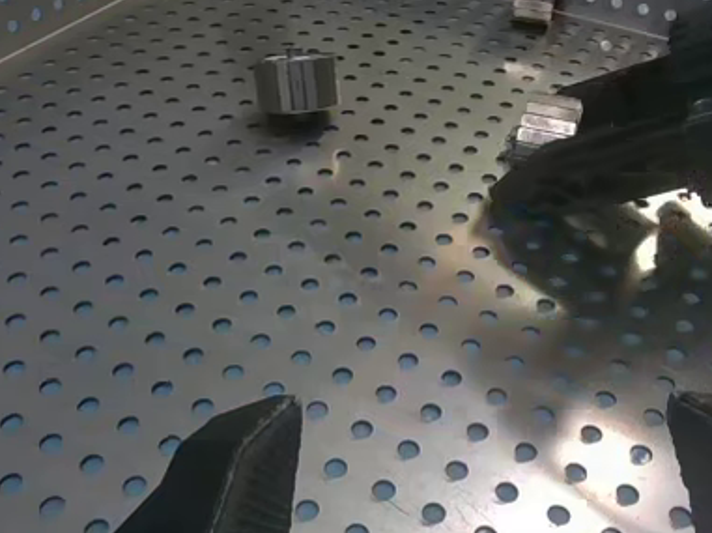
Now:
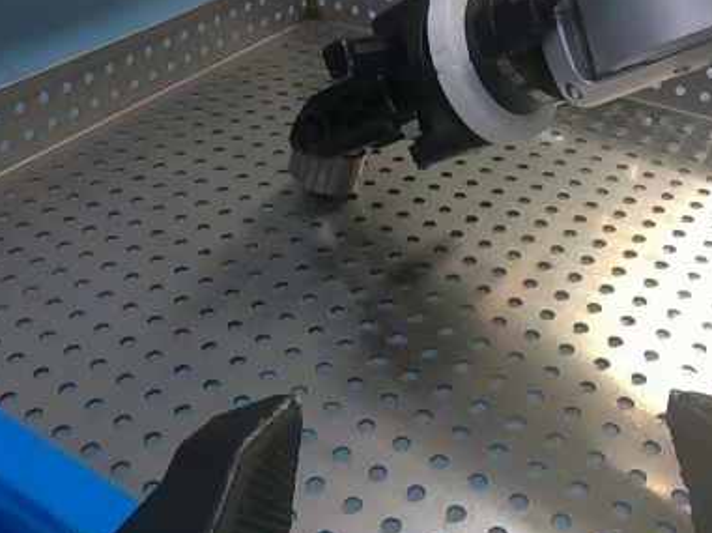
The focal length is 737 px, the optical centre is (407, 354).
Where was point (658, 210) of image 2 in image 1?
hidden
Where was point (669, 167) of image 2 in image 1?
hidden
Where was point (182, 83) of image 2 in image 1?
[94, 9]
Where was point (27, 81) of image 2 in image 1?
out of view
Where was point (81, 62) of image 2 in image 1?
out of view
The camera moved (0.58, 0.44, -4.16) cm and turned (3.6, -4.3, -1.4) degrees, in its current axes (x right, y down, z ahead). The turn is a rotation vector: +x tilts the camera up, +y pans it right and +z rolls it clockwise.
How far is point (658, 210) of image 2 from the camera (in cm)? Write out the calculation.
Match in image 1: hidden, so can't triangulate
Estimated depth ≈ 36.9 cm
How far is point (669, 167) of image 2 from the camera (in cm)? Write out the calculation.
Match in image 1: hidden, so can't triangulate
Estimated depth ≈ 39.5 cm
